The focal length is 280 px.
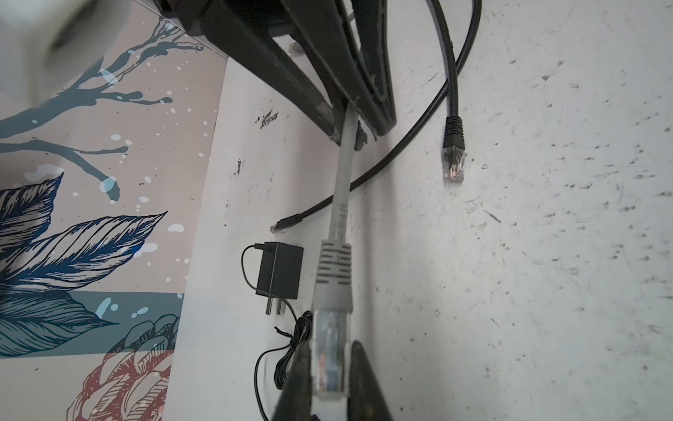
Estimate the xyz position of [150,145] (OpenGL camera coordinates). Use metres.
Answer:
(-0.374, 0.122, -0.544)

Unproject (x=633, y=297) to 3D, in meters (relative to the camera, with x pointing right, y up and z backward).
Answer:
(0.131, -0.036, -0.130)

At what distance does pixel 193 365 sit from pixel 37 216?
321 millimetres

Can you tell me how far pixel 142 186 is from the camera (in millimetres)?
520

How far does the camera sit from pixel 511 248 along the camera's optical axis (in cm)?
16.6

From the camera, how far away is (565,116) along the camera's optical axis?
0.16 meters

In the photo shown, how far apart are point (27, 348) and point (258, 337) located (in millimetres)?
350

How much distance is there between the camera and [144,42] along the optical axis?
0.57 metres

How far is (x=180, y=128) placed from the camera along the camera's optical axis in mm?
592

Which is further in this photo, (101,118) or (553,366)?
(101,118)

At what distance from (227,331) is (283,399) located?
0.33 m

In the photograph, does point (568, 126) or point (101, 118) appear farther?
point (101, 118)

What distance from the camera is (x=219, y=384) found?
13.61 inches

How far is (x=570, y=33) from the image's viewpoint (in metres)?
0.17

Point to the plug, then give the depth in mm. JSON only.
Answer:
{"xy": [330, 356], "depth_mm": 83}

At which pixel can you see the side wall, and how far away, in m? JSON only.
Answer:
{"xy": [61, 231], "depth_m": 0.428}

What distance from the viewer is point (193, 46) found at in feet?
2.13

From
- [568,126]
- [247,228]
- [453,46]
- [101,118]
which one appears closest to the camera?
[568,126]

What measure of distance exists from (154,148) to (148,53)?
205 millimetres
